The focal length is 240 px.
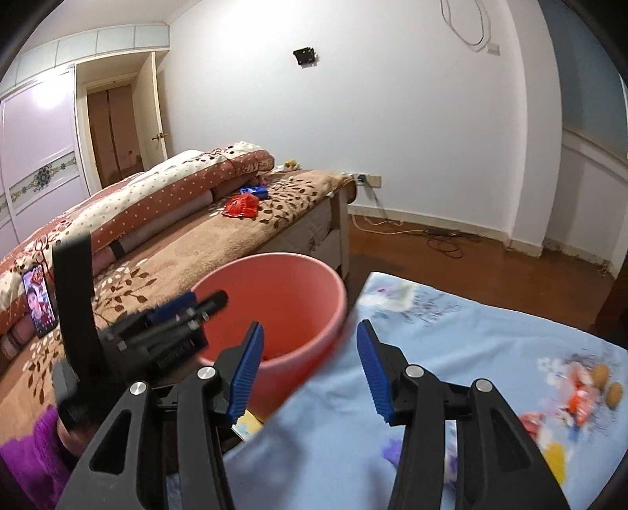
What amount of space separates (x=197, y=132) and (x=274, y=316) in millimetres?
2504

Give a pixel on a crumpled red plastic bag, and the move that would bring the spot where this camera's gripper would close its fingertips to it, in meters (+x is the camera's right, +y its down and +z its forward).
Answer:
[240, 207], offset (-0.182, -0.186, 0.453)

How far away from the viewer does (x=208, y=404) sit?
0.061 m

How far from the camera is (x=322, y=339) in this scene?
229 millimetres

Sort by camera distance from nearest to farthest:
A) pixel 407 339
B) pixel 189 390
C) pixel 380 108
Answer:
1. pixel 189 390
2. pixel 407 339
3. pixel 380 108

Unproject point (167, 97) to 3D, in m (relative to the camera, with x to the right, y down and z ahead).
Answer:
(-1.705, -2.001, 1.940)

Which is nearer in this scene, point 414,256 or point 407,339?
point 407,339

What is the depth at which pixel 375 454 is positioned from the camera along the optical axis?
0.518 ft

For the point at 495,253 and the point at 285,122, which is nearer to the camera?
the point at 495,253

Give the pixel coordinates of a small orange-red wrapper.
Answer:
(580, 404)

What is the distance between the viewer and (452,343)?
0.242 meters

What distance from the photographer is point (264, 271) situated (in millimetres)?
389

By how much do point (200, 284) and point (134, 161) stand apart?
3.556 metres

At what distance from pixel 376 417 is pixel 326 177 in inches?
32.69

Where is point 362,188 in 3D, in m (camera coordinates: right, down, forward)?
(0.366, -0.561, 1.661)

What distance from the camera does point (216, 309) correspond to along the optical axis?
0.195 meters

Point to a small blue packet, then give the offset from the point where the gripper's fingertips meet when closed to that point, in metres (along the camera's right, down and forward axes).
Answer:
(254, 191), offset (-0.167, -0.251, 0.529)

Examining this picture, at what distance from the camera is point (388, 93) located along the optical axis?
119.9cm

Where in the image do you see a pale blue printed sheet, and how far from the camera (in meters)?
(471, 353), 0.223 meters

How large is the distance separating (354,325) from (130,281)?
16.63 inches

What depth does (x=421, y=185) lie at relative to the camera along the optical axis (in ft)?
4.762
